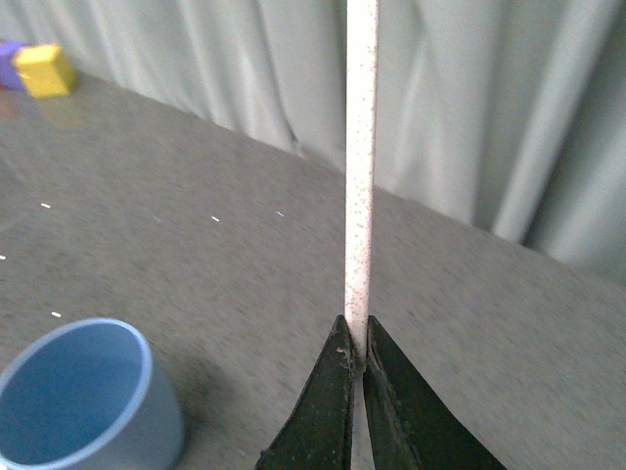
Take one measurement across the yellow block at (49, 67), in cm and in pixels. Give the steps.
True span: about 8.1 cm
Opposite edges: (24, 82), (65, 59)
Span in pixels = sqrt((65 - 24)^2 + (82 - 59)^2) = 47 px
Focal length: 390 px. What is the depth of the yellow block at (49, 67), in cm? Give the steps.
Depth = focal length * true span / span in pixels = 390 * 8.1 / 47 = 67.2 cm
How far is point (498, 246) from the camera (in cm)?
39.3
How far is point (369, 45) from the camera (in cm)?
7.2
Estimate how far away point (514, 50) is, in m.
0.313
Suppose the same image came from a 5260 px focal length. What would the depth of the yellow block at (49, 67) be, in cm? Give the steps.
Depth = focal length * true span / span in pixels = 5260 * 8.1 / 47 = 906.5 cm
